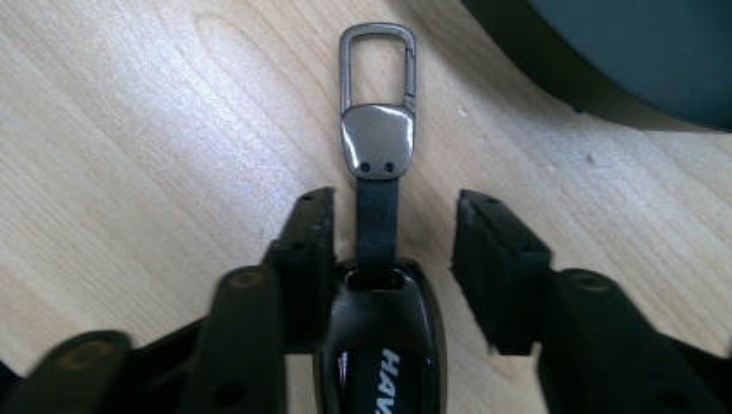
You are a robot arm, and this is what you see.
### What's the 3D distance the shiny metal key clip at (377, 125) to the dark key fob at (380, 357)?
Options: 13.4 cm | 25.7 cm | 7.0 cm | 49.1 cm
7.0 cm

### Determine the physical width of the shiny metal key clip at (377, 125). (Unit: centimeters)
2.1 cm

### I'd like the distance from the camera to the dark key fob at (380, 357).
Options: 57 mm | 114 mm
114 mm

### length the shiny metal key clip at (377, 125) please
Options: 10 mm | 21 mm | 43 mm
43 mm

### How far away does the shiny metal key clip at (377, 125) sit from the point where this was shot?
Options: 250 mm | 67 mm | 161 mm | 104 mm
104 mm

